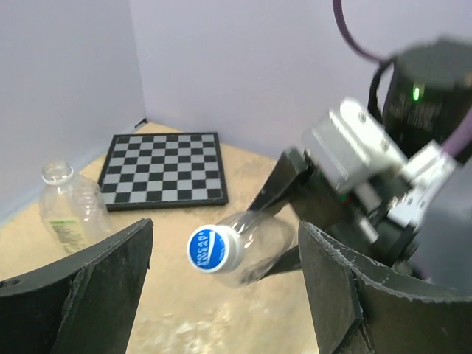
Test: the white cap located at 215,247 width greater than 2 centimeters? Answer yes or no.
Yes.

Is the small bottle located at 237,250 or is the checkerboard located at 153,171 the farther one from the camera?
The checkerboard.

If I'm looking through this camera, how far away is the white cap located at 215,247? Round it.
17 centimeters.

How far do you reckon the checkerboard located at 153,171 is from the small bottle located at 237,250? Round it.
61 centimeters.

